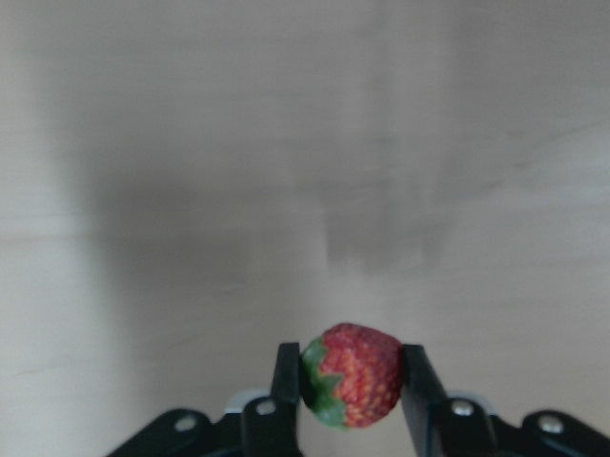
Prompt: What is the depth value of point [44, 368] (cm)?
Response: 19.2 centimeters

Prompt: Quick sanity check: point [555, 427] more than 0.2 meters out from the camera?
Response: no

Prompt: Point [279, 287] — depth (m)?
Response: 0.185 meters

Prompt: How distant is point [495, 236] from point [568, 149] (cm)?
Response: 4.4 centimeters

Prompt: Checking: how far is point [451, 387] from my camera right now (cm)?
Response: 20.9 centimeters

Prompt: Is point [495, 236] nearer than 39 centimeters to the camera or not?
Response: yes

